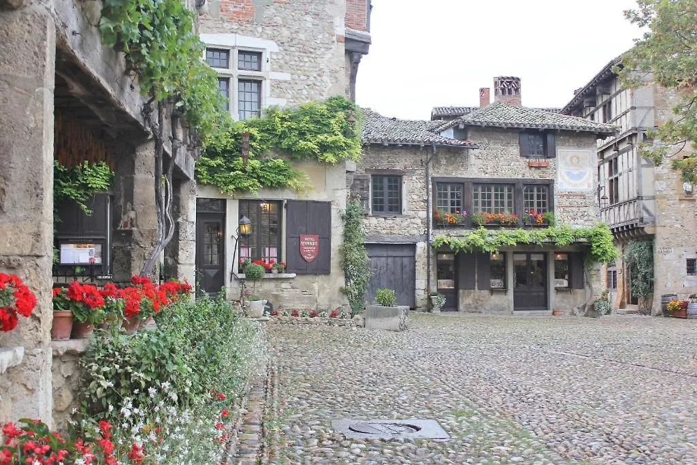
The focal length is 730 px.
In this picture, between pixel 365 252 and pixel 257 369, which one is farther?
pixel 365 252

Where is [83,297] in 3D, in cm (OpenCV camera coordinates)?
(-147, 36, 403)

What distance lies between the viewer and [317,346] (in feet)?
35.0

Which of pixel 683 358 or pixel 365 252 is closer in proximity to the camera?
pixel 683 358

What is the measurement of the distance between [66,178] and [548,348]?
760 cm

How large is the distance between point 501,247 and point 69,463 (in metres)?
21.2

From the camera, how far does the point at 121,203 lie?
6.69 m

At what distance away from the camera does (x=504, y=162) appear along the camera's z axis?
23031 mm

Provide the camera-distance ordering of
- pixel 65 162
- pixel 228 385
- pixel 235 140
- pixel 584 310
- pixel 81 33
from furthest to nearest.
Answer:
pixel 584 310 > pixel 235 140 > pixel 65 162 > pixel 228 385 > pixel 81 33

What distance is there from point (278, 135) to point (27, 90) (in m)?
12.5

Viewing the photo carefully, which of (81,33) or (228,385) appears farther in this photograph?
(228,385)

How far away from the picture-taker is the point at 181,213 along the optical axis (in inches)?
369

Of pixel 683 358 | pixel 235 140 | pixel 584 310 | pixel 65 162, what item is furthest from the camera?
pixel 584 310

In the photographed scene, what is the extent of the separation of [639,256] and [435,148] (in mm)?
9245

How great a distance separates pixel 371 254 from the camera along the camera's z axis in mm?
21844

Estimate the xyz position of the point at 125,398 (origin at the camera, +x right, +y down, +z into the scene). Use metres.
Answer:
(-1.15, 0.86, 3.77)

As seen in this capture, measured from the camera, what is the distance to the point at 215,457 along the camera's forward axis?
390 centimetres

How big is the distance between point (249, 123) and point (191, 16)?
10090 millimetres

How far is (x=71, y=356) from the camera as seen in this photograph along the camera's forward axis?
3996 mm

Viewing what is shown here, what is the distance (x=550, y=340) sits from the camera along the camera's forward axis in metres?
13.1

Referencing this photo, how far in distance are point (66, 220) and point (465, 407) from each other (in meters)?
7.88

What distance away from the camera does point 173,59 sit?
586 cm

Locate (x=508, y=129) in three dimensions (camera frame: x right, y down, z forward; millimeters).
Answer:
(5063, -3268, 22984)
